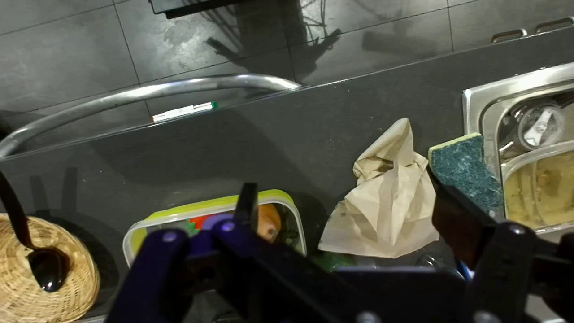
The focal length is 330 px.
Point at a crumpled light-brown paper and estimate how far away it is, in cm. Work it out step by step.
Position in the image: (386, 211)
Edge pixels: (370, 145), (380, 257)
Span in pixels = √((380 - 370)² + (257 - 145)²) = 112 px
Real span ≈ 14.8 cm
Distance = focal length × real span / span in pixels = 330 × 14.8 / 112 = 43.6 cm
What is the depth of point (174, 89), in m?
0.540
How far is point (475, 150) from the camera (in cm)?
44.9
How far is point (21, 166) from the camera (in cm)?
48.1
